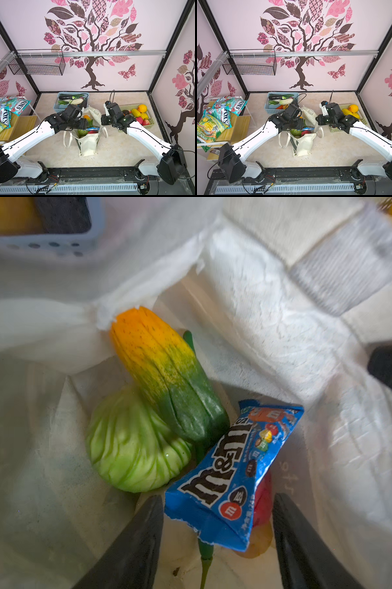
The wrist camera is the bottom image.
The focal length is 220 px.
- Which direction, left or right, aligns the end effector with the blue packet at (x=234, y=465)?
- right
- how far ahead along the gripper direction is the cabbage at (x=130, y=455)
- about 7.3 cm
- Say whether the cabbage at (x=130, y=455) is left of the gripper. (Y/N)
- Y
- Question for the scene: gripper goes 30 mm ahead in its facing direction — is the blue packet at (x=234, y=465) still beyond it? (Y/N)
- Y
